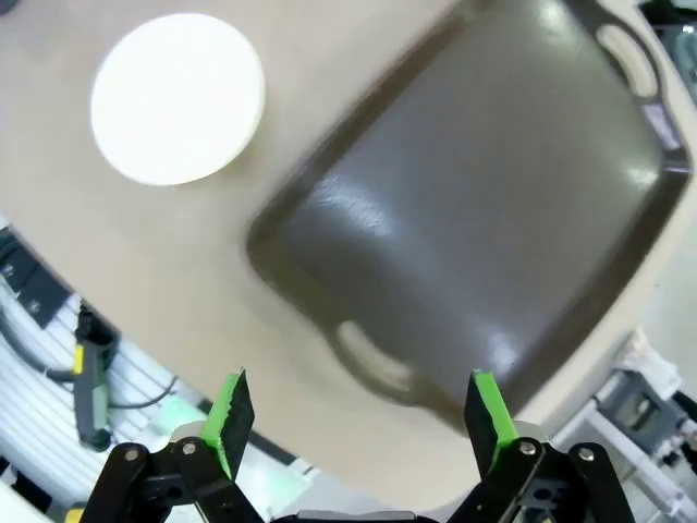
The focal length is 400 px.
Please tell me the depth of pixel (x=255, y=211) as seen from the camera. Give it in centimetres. It's about 28.6 cm away.
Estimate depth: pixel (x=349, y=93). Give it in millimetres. It's roughly 273 mm from the lens.
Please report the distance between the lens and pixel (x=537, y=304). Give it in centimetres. 33.5 cm or so.
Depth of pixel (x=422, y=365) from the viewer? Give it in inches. 13.2 in.
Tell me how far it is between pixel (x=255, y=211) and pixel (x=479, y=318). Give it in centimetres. About 20.6 cm apart.
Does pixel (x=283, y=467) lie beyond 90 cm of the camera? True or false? False.
